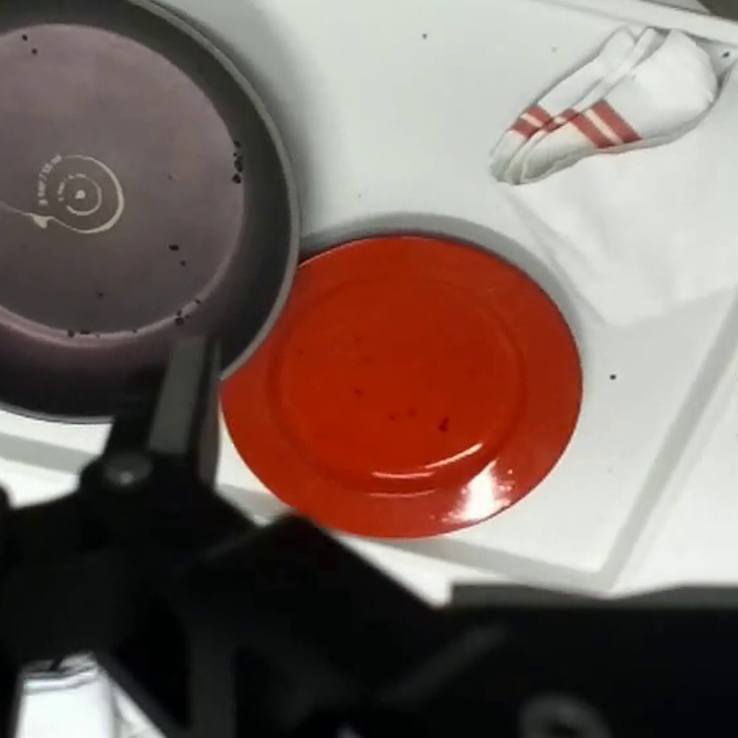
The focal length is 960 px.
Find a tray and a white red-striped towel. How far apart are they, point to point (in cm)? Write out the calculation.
Tray: at (398, 40), depth ≈ 61.1 cm
White red-striped towel: at (661, 171), depth ≈ 61.2 cm
Offset across the image ≈ 18.7 cm
Depth offset = 61.2 - 61.1 = 0.1 cm
Straight-line distance = √(offset across the image² + depth offset²) = √(18.7² + 0.1²) = 18.7 cm
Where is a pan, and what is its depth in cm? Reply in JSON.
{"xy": [42, 164], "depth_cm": 65.7}
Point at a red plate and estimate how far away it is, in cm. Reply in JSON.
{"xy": [405, 394], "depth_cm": 71.1}
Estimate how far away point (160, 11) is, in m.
0.570
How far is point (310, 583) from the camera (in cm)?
9.0
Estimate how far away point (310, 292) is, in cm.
66.8
